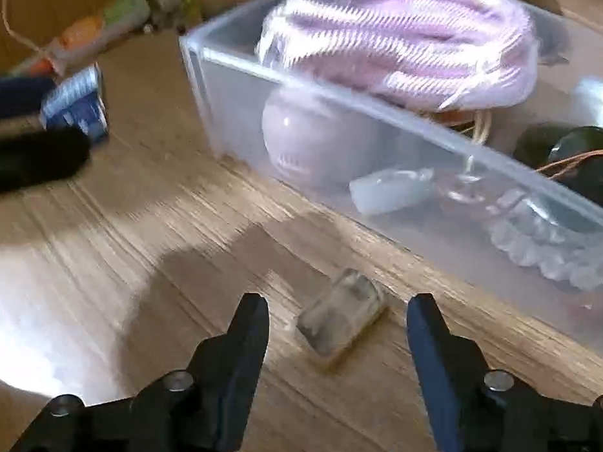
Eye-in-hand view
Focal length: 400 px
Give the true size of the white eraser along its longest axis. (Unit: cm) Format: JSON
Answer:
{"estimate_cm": 3.9}
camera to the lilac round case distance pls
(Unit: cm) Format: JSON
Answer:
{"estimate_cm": 16.4}
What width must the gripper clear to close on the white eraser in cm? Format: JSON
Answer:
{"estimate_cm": 2.6}
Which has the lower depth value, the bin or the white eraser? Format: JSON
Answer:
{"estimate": "bin"}
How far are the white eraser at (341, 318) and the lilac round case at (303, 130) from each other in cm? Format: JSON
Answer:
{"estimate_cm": 7.8}
